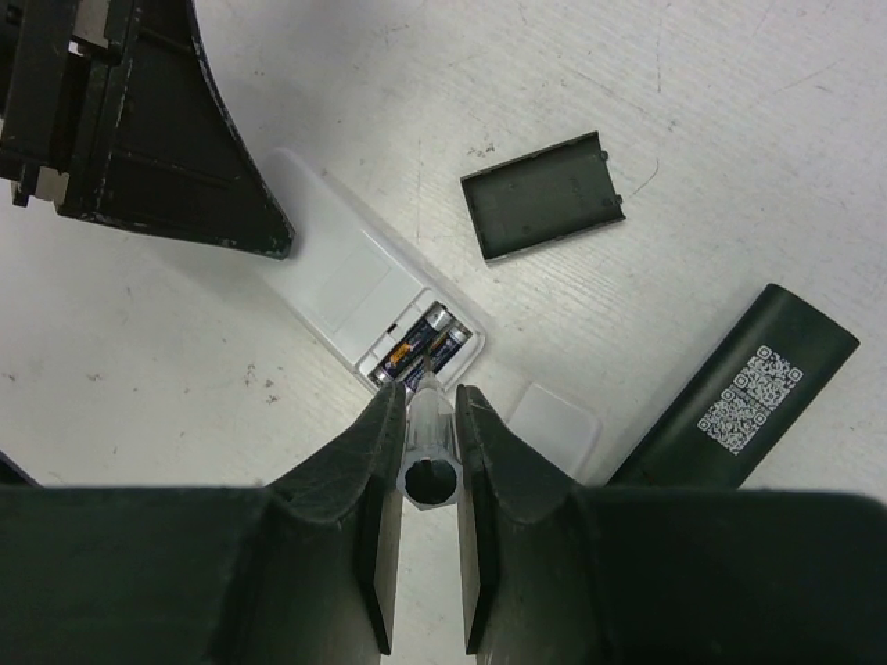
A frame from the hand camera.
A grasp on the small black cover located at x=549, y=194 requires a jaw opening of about 3.8cm.
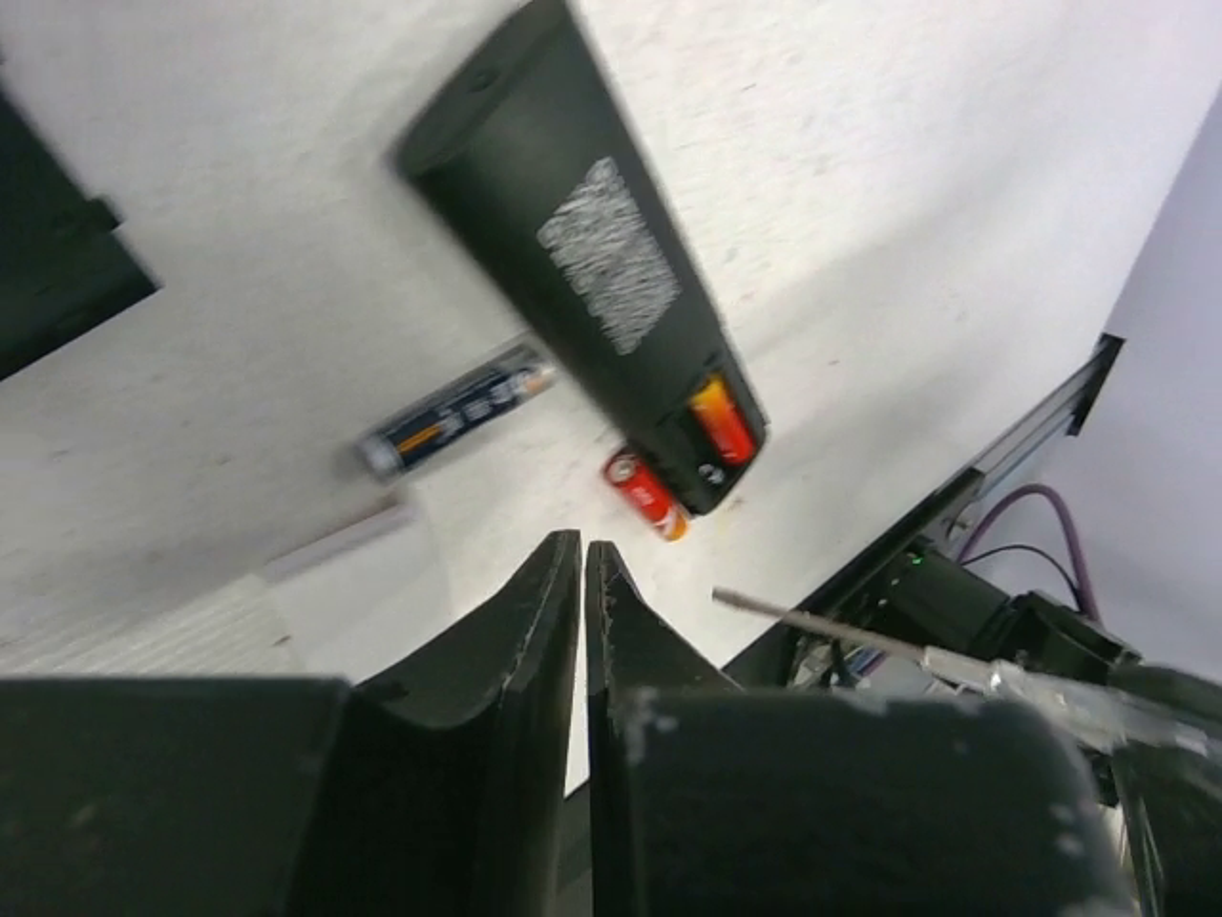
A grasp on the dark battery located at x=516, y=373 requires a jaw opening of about 1.0cm.
